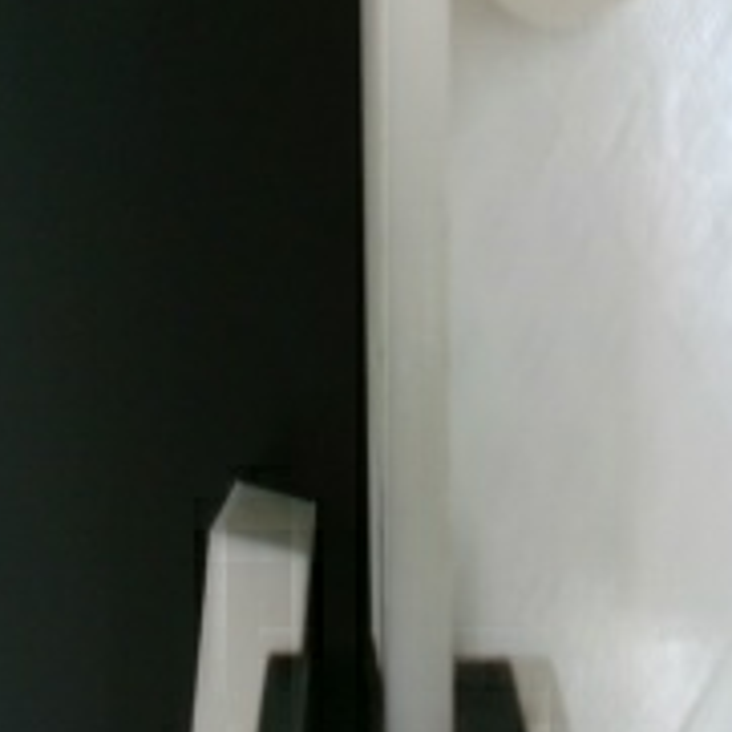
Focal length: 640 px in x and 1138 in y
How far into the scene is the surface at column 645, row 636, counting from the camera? about 13.9 cm
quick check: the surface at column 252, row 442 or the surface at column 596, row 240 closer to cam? the surface at column 596, row 240
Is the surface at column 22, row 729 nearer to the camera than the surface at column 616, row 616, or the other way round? the surface at column 616, row 616
